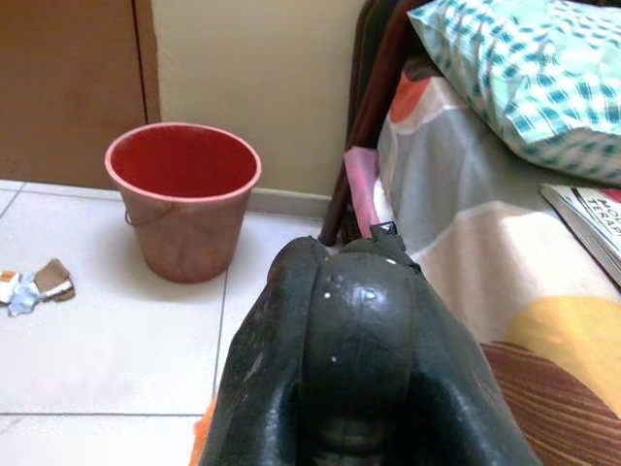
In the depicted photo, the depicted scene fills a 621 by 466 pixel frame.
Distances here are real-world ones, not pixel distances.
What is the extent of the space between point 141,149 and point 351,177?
0.461 meters

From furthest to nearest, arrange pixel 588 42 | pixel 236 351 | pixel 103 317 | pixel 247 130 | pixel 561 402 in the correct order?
pixel 247 130, pixel 103 317, pixel 588 42, pixel 561 402, pixel 236 351

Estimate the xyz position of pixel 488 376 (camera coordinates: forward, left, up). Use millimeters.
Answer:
(63, -28, -24)

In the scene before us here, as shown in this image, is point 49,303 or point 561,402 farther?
point 49,303

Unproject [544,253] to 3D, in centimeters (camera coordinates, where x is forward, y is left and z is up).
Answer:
(39.2, -22.8, -2.8)

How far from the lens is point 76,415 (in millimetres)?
708

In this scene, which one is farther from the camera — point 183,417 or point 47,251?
point 47,251

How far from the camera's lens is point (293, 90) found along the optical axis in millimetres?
911

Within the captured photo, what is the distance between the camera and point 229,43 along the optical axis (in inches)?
33.19

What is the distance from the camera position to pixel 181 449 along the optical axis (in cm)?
69.6

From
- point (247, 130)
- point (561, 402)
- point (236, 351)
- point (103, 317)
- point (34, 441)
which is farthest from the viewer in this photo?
point (247, 130)

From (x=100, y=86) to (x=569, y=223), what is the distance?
93.8 cm

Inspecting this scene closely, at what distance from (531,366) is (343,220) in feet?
2.293

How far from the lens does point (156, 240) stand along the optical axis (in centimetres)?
82.8

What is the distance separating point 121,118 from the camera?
3.113ft

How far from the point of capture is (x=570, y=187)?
0.448m

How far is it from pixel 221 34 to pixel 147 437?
789mm

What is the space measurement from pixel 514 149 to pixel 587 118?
0.226ft

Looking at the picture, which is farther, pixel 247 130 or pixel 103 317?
pixel 247 130

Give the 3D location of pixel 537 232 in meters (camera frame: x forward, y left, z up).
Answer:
(0.410, -0.230, -0.007)

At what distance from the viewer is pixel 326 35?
2.740 feet

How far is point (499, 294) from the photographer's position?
1.321 ft

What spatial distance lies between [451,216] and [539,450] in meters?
0.266
